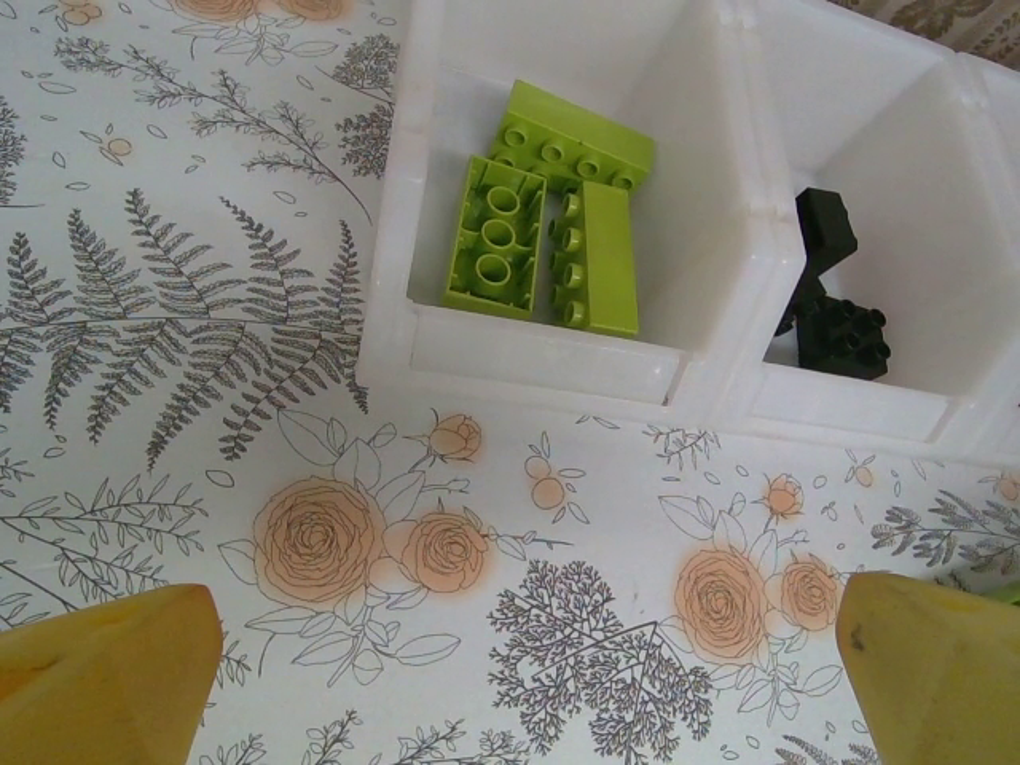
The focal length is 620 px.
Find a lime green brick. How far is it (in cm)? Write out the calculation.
Position in the image: (490, 279)
Opposite edges: (457, 230), (539, 245)
Span in pixels = sqrt((539 - 457)^2 + (245 - 230)^2) = 83 px
True span: about 3.2 cm
Depth = focal length * true span / span in pixels = 620 * 3.2 / 83 = 23.9 cm
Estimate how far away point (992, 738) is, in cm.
6.5
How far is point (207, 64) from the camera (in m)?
0.249
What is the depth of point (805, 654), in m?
0.235
